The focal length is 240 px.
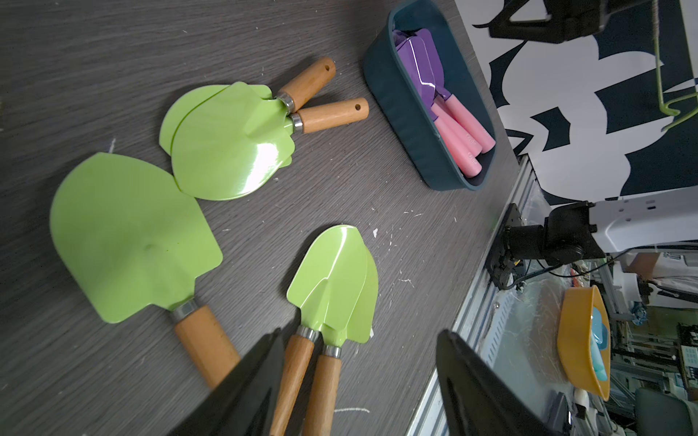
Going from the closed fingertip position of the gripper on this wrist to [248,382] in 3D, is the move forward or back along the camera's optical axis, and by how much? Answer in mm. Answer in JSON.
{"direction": "back", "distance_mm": 23}

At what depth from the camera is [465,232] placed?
421 millimetres

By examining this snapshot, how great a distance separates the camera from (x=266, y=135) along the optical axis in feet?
0.694

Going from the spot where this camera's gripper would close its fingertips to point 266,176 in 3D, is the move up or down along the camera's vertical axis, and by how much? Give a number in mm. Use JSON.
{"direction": "up", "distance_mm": 78}

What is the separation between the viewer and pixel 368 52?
0.979ft

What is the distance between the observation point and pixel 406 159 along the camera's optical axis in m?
0.352

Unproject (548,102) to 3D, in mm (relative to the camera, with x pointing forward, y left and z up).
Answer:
(587, -465, 242)

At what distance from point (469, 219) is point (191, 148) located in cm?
41.5

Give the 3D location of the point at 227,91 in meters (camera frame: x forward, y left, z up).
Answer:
(0.198, 0.104, 0.090)

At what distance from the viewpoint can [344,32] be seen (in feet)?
1.021

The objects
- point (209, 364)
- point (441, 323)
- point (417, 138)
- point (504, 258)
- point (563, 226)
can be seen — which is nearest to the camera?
point (209, 364)

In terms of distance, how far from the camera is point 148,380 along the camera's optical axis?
15.8cm

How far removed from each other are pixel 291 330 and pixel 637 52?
75.8cm

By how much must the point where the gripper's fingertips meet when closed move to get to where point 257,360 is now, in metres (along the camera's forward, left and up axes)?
(-0.016, 0.032, 0.004)

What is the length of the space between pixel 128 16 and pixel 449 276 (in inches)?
17.10

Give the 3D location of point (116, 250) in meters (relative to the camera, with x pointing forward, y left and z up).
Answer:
(0.152, 0.149, -0.024)

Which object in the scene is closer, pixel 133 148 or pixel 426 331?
pixel 133 148

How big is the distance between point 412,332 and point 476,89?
1.142 feet

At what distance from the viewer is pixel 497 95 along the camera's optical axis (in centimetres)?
64.1

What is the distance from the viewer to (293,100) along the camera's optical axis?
224 millimetres

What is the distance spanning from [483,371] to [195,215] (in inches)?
7.75

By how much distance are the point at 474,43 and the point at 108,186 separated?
2.453 ft

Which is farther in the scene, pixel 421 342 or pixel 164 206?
pixel 421 342

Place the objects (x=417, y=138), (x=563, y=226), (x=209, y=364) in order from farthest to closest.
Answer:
(x=563, y=226) > (x=417, y=138) > (x=209, y=364)

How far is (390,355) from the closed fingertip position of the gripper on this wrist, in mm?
219

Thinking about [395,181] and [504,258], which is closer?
[395,181]

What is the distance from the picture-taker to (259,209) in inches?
8.50
